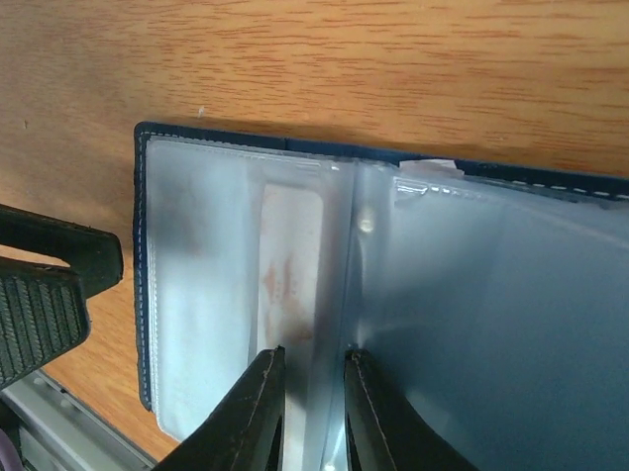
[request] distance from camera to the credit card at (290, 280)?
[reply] 9.5 cm
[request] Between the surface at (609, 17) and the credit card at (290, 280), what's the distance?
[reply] 7.7 cm
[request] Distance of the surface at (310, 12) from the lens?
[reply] 8.7 cm
